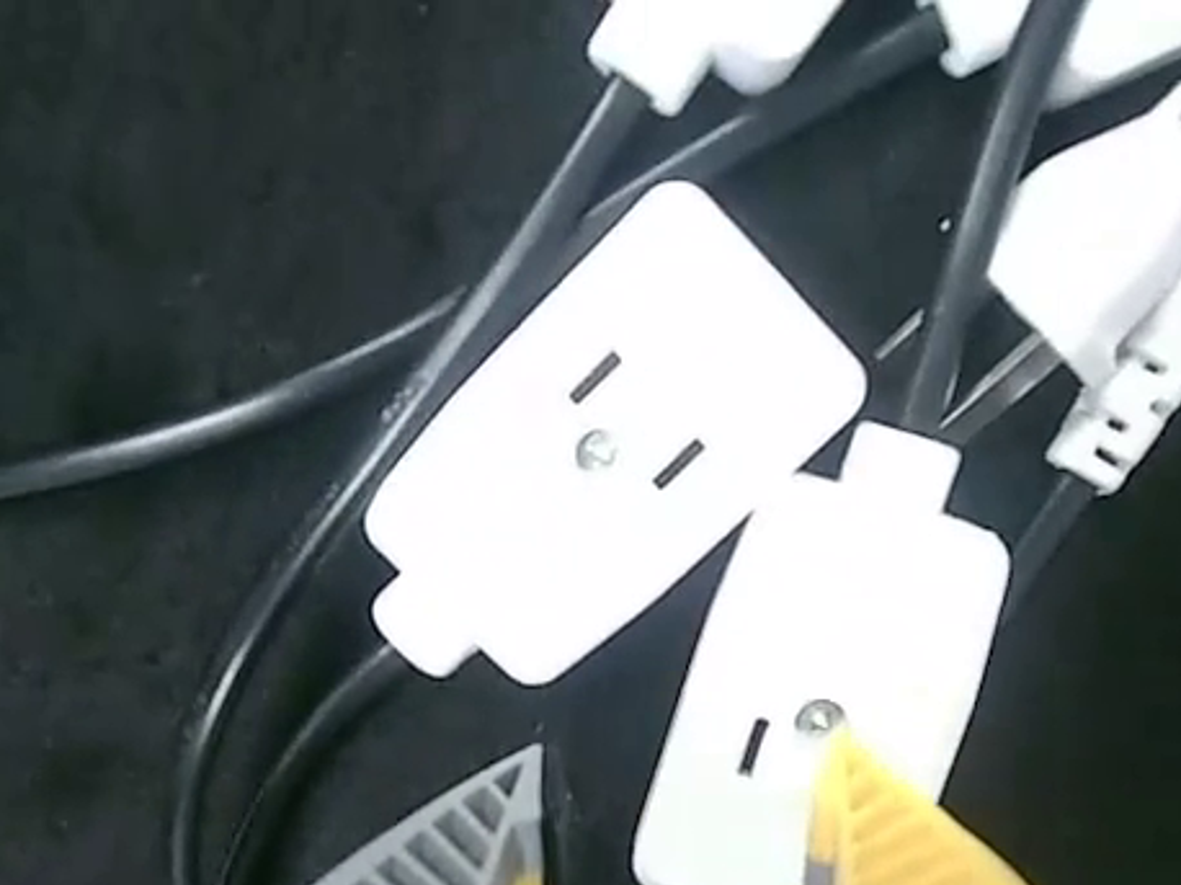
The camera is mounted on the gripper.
I'd like to know the width of the plug seen at (671, 380). A rough figure will do. Answer: roughly 30 mm
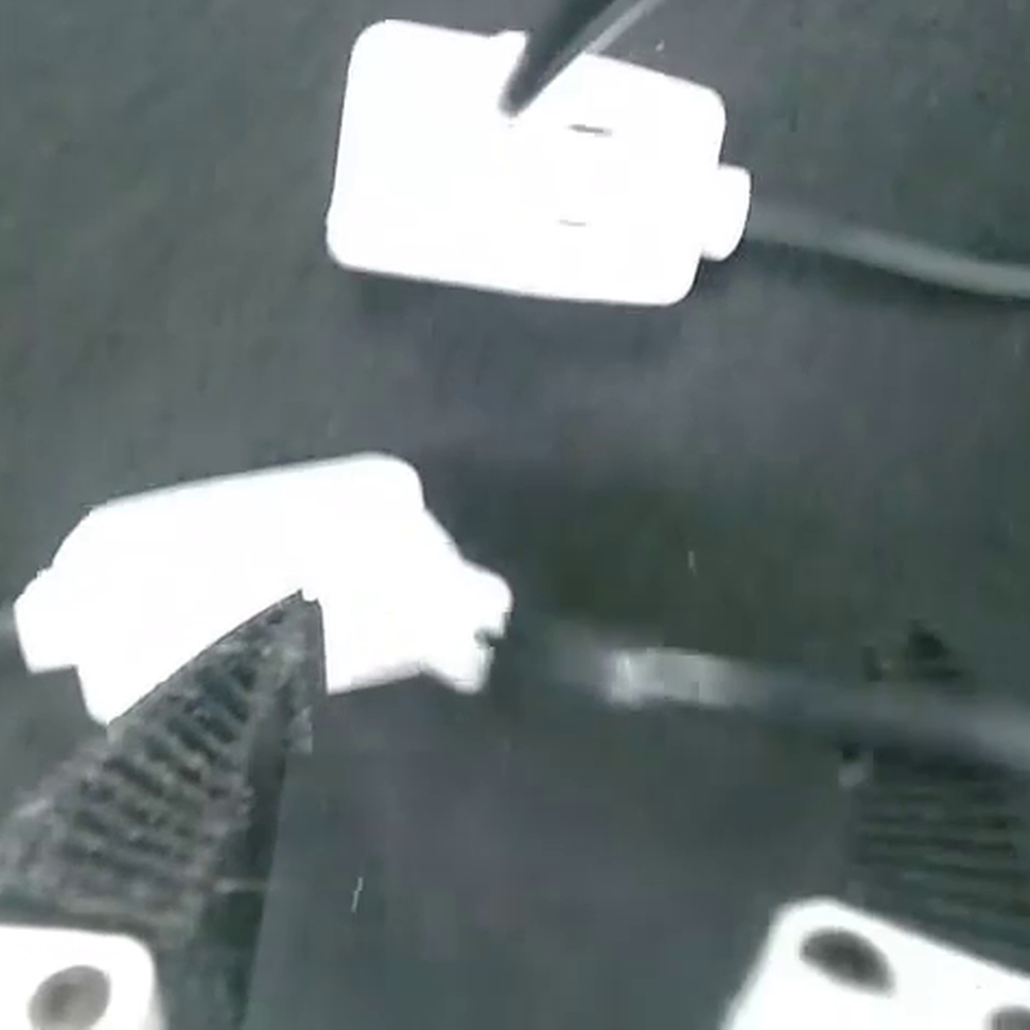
I'd like to know the width of the white plug seen at (597, 197). A rough figure will do. Answer: roughly 27 mm
